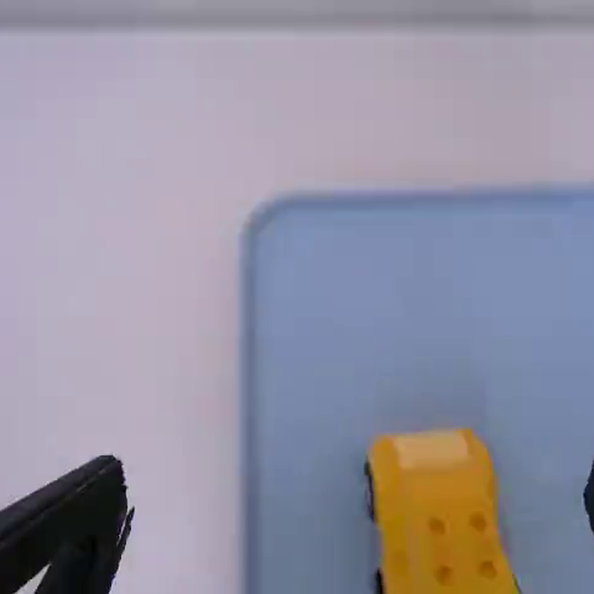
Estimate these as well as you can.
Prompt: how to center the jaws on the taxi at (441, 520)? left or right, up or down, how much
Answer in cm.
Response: 3.3 centimeters to the right; 9.0 centimeters down

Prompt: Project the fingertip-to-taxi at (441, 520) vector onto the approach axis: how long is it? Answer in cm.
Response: 6.6 centimeters

